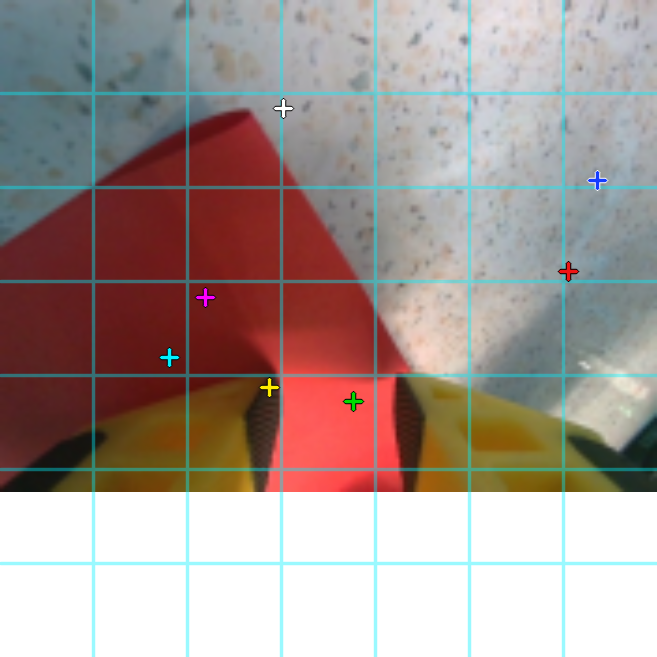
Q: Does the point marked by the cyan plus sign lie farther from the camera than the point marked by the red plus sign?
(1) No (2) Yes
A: 1
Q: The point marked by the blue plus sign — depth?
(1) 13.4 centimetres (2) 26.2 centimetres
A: 1
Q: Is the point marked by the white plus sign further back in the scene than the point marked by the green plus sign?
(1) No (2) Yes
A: 1
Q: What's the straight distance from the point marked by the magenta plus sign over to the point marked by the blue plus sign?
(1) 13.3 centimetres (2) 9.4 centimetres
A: 1
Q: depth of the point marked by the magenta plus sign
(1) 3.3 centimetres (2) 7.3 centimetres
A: 2
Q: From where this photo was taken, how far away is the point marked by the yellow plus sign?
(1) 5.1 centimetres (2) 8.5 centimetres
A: 2
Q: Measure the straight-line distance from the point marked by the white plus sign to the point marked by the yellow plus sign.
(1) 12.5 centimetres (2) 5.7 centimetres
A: 2
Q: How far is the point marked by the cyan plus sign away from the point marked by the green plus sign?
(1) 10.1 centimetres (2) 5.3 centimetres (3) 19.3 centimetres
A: 2
